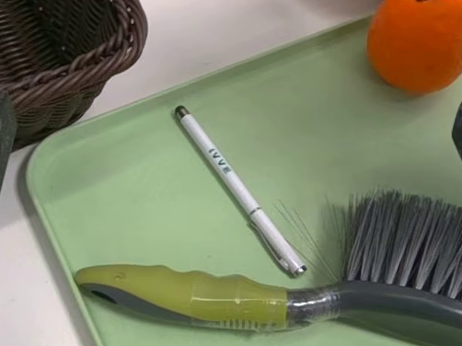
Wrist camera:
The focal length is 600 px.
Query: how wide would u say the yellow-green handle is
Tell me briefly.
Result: I'd put it at 0.025 meters.
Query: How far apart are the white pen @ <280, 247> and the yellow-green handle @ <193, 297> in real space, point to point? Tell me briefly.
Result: About 0.069 meters apart.
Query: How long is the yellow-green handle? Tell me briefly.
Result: Approximately 0.114 meters.
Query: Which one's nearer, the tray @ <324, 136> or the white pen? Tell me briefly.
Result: That's the white pen.
